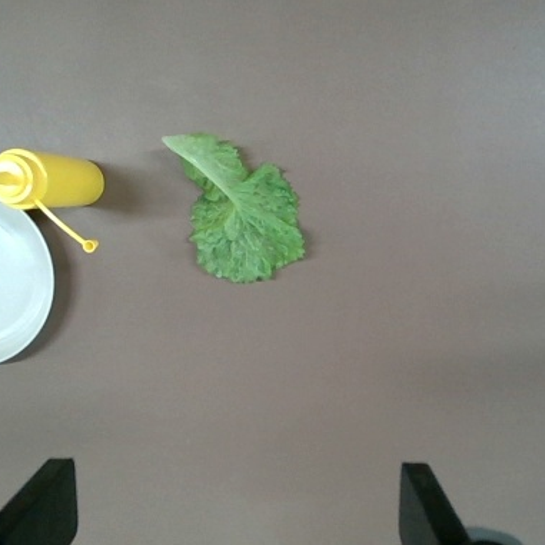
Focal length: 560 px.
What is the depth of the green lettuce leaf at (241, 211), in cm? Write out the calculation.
Actual span ~ 14.5 cm
Opposite edges: (222, 140), (261, 279)
Span in the image = sqrt((261 - 222)**2 + (279 - 140)**2) = 144 px
Distance from the camera = focal length * actual span / span in the image = 560 * 14.5 / 144 = 56.4 cm
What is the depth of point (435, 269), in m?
0.572
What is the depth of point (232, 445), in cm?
61.2
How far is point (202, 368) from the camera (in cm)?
60.0
